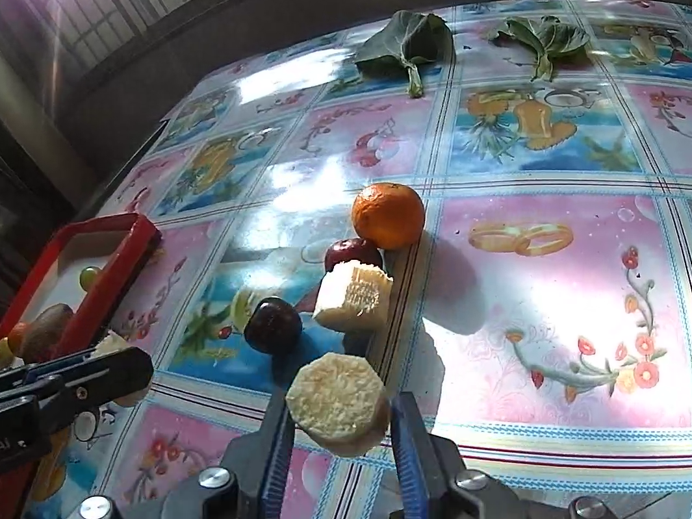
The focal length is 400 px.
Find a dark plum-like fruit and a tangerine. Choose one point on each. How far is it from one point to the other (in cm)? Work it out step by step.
Dark plum-like fruit: pixel (273, 329), depth ≈ 18.7 cm
Tangerine: pixel (385, 209), depth ≈ 18.5 cm
Difference in the image plane ≈ 7.7 cm
Depth difference = 18.7 - 18.5 = 0.2 cm
Distance = sqrt(difference in the image plane^2 + depth difference^2) = sqrt(7.7^2 + 0.2^2) = 7.7 cm
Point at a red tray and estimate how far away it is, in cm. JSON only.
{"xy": [140, 232], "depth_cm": 29.7}
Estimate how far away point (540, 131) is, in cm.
22.3
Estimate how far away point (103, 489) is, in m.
0.186
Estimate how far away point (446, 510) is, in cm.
7.2
